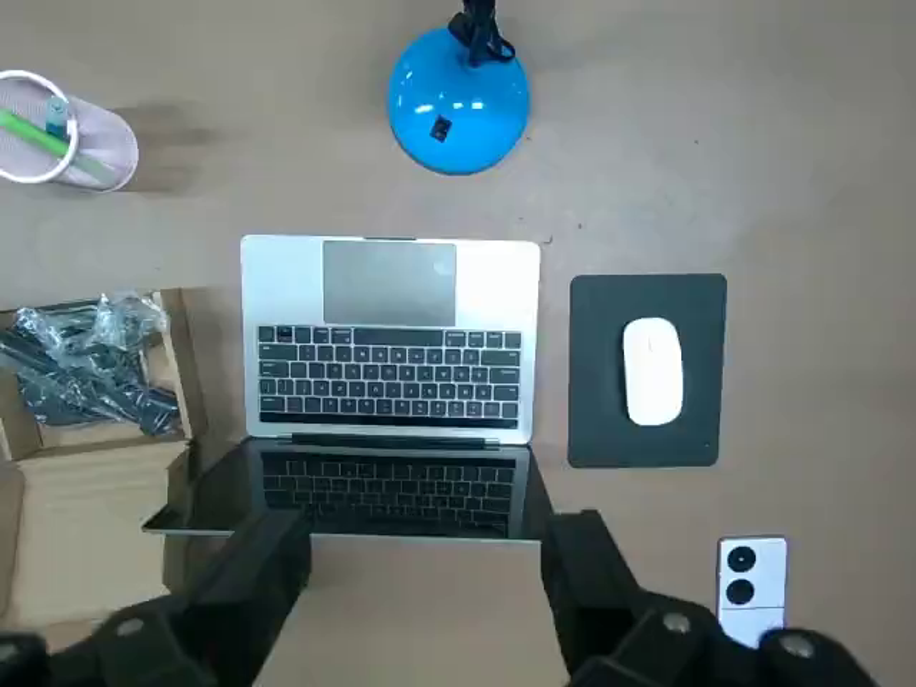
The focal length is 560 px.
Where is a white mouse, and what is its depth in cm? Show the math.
Pixel: (653, 368)
Edges: (650, 318), (656, 425)
Size in the image = sqrt((656 - 650)^2 + (425 - 318)^2) = 107 px
True size: about 11.2 cm
Depth = focal length * true size / size in the image = 560 * 11.2 / 107 = 58.6 cm
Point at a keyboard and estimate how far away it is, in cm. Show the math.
Pixel: (338, 375)
Edges: (259, 373), (518, 380)
Size in the image = sqrt((518 - 259)^2 + (380 - 373)^2) = 259 px
True size: about 27.2 cm
Depth = focal length * true size / size in the image = 560 * 27.2 / 259 = 58.8 cm
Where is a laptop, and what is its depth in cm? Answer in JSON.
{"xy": [390, 347], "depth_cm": 57.6}
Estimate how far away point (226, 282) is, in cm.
57.2
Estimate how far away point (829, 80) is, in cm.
54.2
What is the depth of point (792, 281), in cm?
57.0
